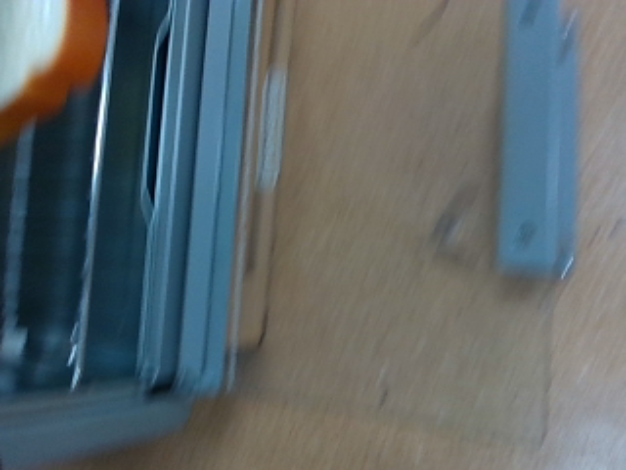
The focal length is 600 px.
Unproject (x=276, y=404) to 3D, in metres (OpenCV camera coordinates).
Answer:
(-0.028, 0.102, 0.359)

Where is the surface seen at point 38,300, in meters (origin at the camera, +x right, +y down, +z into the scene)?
(-0.169, 0.040, 0.358)

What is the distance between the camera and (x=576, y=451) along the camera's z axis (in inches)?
11.13

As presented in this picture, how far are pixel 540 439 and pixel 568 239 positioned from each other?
9.8 cm

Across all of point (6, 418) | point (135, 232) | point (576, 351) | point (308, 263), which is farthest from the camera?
point (308, 263)

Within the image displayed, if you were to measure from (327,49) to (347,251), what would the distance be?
126 mm

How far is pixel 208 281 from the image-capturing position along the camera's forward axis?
302 millimetres

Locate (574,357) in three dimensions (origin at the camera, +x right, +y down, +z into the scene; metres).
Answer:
(0.119, 0.059, 0.287)

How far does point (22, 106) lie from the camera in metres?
0.266

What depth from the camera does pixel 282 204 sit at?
1.215 ft

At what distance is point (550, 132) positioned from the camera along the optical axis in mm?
245

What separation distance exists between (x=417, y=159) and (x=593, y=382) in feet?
0.470

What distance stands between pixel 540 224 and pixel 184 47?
7.71 inches

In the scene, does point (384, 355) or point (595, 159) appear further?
point (384, 355)

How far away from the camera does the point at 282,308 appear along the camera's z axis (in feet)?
1.189

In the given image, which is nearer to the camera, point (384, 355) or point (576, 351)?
point (576, 351)

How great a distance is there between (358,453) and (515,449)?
0.278ft

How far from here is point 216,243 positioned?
30.6 centimetres

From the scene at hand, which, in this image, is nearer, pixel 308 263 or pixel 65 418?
pixel 65 418

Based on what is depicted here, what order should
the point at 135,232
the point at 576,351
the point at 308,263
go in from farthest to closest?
the point at 308,263 → the point at 135,232 → the point at 576,351

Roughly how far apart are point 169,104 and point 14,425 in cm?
16.4

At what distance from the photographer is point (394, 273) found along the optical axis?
0.332 m

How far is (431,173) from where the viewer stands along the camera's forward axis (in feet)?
1.081
